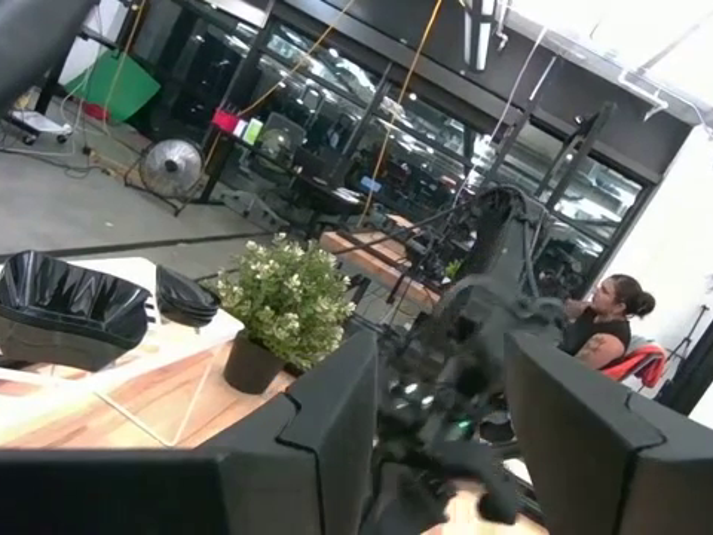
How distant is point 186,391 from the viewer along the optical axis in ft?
2.025

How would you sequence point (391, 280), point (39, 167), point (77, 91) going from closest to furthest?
1. point (391, 280)
2. point (39, 167)
3. point (77, 91)

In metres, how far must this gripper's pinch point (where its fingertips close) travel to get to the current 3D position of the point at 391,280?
1.896

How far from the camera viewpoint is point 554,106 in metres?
4.144

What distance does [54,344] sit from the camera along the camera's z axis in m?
0.309

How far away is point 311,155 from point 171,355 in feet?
12.738

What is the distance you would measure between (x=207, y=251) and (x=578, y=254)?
314.4 cm

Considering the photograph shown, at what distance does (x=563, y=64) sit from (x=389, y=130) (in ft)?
5.394

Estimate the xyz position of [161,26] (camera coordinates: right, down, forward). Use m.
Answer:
(-1.863, -2.319, 4.797)

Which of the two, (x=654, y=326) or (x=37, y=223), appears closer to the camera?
(x=37, y=223)

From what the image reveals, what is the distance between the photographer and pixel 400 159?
4.458 metres

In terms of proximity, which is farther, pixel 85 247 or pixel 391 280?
pixel 85 247

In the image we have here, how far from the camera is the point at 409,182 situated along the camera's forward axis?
4464 millimetres

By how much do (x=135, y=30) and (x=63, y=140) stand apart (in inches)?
53.91

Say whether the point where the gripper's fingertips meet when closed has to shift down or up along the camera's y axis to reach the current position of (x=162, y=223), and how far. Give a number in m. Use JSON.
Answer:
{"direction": "up", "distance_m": 0.351}

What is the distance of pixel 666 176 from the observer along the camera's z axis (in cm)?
381.0

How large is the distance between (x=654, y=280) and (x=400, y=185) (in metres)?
2.342

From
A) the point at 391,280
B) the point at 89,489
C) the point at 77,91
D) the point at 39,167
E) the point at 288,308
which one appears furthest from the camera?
the point at 77,91

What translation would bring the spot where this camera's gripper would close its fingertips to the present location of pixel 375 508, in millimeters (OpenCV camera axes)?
(-5, 166, 259)

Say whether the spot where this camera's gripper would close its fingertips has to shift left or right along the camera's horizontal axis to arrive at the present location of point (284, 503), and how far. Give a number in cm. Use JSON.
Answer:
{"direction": "left", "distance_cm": 2.7}

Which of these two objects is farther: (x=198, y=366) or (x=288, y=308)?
(x=198, y=366)

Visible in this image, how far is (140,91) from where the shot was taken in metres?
4.881

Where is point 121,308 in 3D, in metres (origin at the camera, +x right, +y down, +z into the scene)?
(-0.177, 0.031, 0.380)

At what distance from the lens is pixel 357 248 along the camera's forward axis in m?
2.115

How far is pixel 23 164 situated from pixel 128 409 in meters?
3.718

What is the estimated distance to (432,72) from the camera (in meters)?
4.350

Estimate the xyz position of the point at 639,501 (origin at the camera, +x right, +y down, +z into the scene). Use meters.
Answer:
(0.034, 0.028, 0.054)
